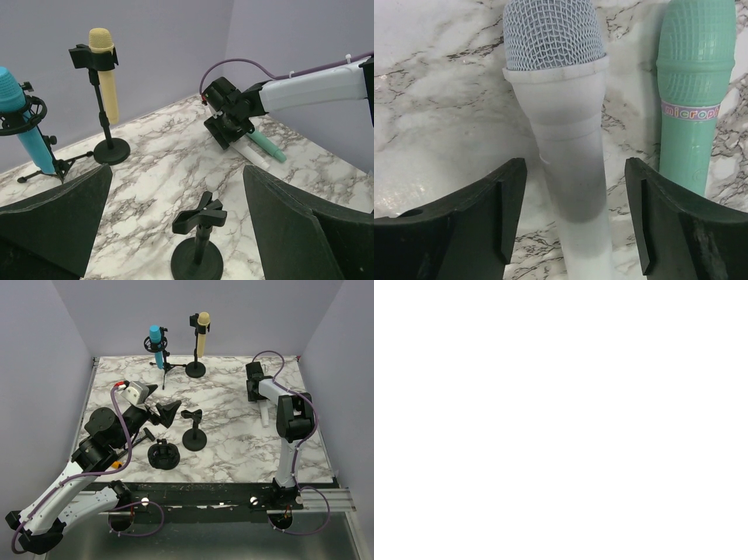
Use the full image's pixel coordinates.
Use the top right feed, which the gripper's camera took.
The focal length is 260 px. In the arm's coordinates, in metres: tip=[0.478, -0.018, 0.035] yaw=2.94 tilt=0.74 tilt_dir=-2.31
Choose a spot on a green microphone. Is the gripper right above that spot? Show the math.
Green microphone: pixel (695, 102)
Spot straight below the gripper: (575, 163)
Error right in the picture ≈ 0.072 m
Error up in the picture ≈ 0.033 m
Picture right, in the arm's axes = (cos(yaw), sin(yaw)) = (cos(2.94), sin(2.94)) = (-0.980, 0.200)
Picture up, in the arm's axes = (-sin(yaw), cos(yaw)) = (-0.200, -0.980)
Move = error right · picture right + error up · picture up = 0.072 · (-0.980, 0.200) + 0.033 · (-0.200, -0.980) = (-0.077, -0.018) m
New position = tip + move = (0.478, -0.018) + (-0.077, -0.018) = (0.401, -0.036) m
Length of the move = √((-0.077)² + (-0.018)²) = 0.079 m
Lined up (within 0.02 m)? 0.079 ≥ 0.02, so no
